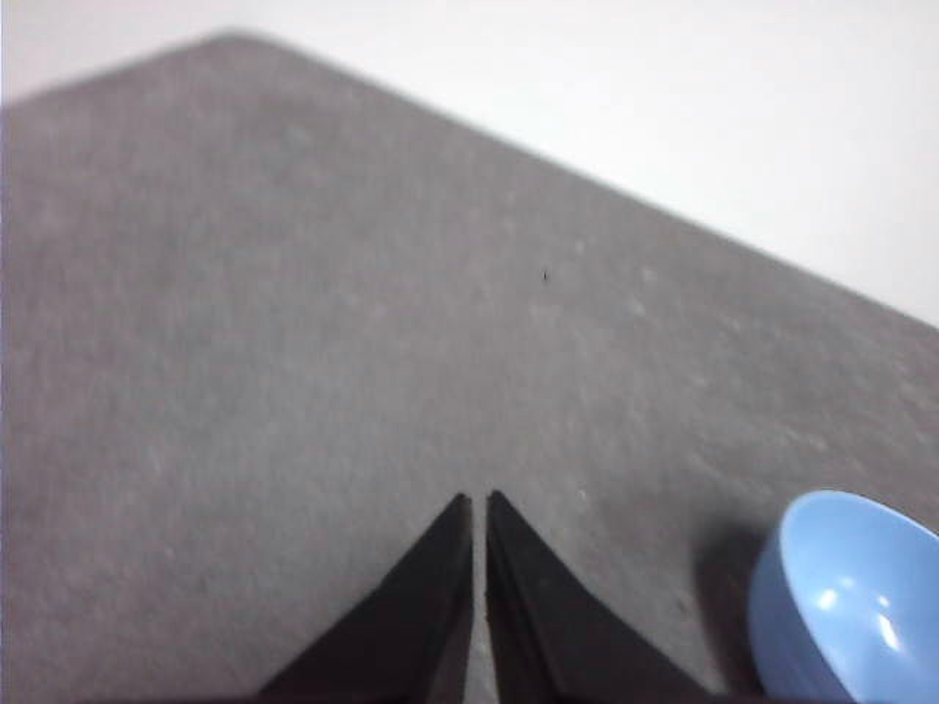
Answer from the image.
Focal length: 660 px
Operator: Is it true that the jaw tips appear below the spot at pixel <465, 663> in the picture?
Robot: no
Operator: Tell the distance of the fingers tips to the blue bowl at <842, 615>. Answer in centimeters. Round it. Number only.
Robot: 24
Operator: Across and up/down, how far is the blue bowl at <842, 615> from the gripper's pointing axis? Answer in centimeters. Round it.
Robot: right: 16, down: 14
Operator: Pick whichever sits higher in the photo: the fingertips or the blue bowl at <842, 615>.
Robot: the fingertips
